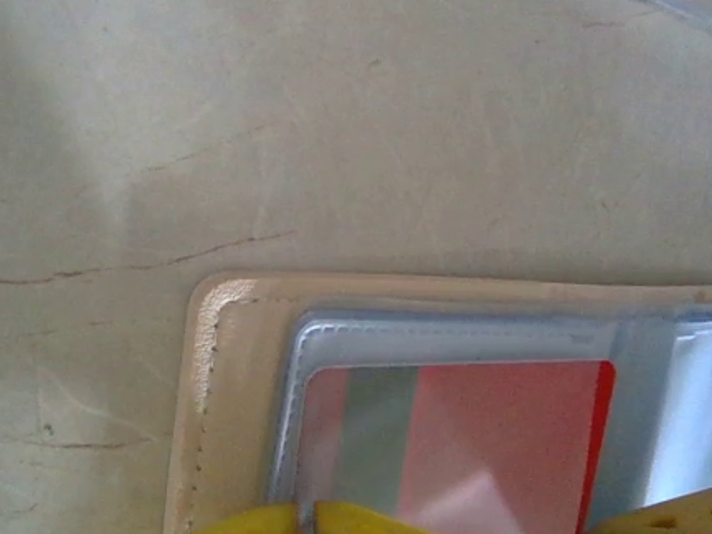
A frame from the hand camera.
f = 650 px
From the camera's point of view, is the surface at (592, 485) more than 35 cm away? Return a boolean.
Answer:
false
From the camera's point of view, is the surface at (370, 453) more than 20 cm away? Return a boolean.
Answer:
false
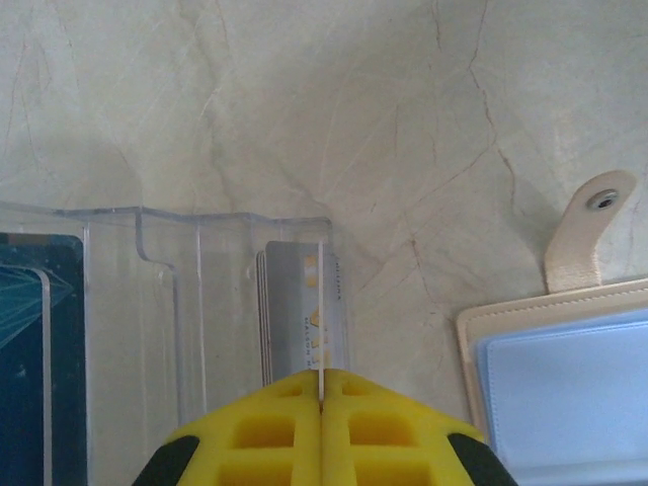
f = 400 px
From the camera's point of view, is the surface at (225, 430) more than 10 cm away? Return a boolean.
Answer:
false
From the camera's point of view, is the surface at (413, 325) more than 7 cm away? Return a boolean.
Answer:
true
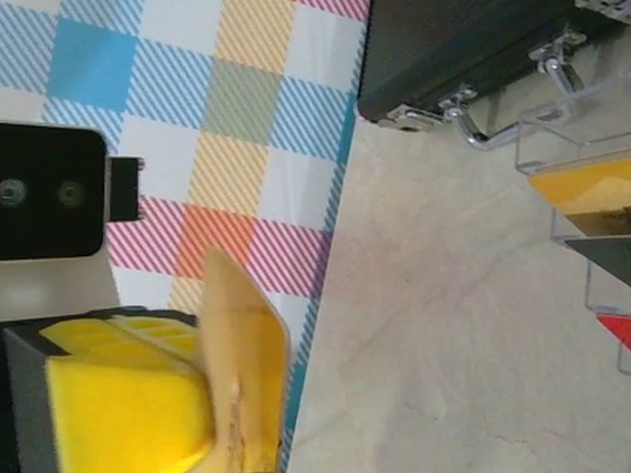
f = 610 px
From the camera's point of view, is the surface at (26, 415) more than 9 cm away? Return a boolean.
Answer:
true
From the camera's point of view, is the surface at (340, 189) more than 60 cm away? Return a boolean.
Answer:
true
